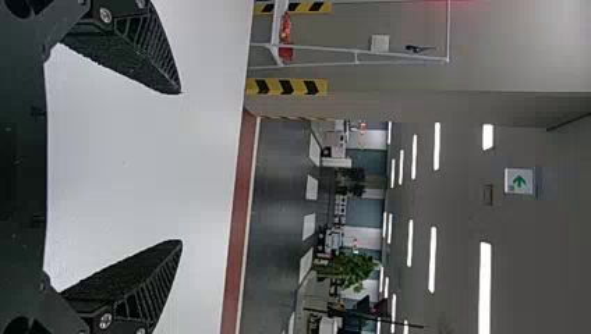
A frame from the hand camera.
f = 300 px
Checking pixel (283, 14) against the sign @ (517, 181), the one with less depth is pixel (283, 14).
Pixel (162, 155) has a depth from the camera of 0.38 meters.
The additional distance from the camera to pixel (404, 245), beyond pixel (484, 184), is 5.83 meters.
Pixel (469, 248) is at a depth of 4.29 meters.
The estimated depth of pixel (336, 251) from the camera is 9.73 meters.
Pixel (482, 162) appears at a camera distance of 4.01 meters.
